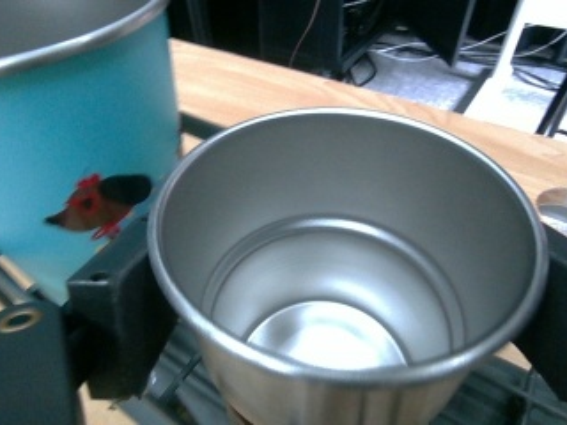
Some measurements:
The plain steel cup seen at <342, 257> has a depth from the camera of 12.9 cm.
The real-world distance between the plain steel cup seen at <342, 257> and the taller teal cup seen at <31, 149> is approximately 9.2 cm.
In this image, the depth of the taller teal cup seen at <31, 149> is roughly 8.4 cm.
The point at <353, 43> has a depth from the camera of 164.4 cm.
The range from the camera to the point at <557, 275> is 6.9 cm.
The point at <491, 59> appears at a camera distance of 167.8 cm.
